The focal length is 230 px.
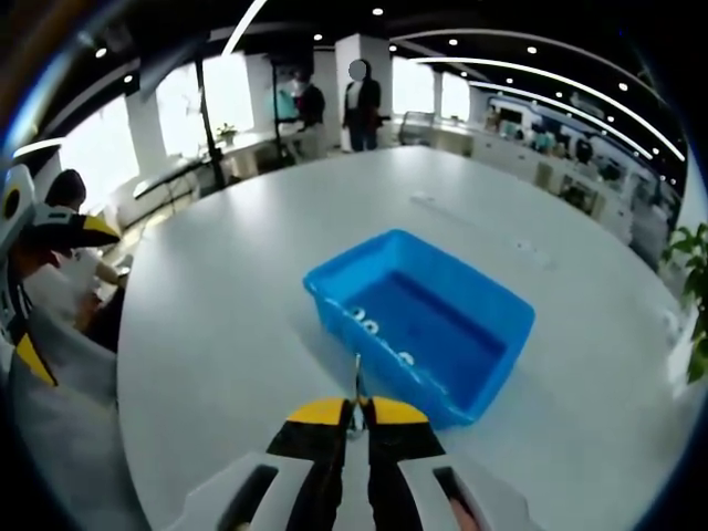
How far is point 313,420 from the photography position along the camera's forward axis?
0.076 meters

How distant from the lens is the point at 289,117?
1.420m

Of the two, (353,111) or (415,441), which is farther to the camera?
(353,111)

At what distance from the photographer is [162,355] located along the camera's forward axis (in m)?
0.190

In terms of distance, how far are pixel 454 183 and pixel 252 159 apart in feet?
7.671

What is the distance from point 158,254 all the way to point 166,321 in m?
0.219

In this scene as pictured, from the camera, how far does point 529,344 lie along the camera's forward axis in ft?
0.641

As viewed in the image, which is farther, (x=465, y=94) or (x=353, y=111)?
(x=465, y=94)

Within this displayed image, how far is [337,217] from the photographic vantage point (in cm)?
39.0

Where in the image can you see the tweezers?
[356, 382]

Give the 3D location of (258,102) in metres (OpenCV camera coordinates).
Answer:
(-1.457, -2.674, 2.491)

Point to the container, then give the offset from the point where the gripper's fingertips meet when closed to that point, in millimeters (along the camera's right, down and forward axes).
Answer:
(476,333), offset (114, -12, 82)

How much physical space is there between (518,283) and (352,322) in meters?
0.241

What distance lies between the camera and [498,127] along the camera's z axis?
2.945 m

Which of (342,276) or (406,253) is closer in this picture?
(342,276)

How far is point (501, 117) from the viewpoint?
2812 millimetres

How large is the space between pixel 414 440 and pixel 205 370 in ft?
0.686

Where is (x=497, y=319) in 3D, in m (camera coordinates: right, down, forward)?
(0.132, 0.034, 0.192)

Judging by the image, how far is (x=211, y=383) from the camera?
0.175m
